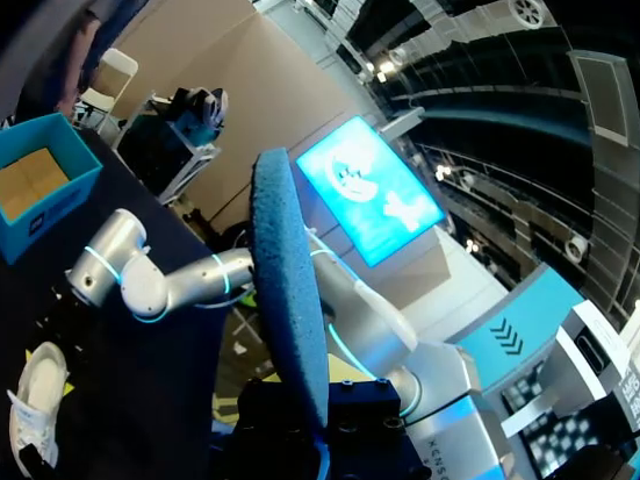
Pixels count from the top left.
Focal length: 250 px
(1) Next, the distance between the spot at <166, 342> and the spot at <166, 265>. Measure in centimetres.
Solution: The distance is about 28 cm.
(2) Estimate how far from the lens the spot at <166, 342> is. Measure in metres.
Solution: The depth is 0.53 m.
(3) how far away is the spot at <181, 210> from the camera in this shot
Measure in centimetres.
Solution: Approximately 219 cm.
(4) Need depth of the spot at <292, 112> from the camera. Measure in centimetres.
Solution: It's roughly 199 cm from the lens.
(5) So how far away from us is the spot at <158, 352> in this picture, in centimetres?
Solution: It's roughly 48 cm from the lens.
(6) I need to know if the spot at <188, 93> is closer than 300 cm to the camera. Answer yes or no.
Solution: yes
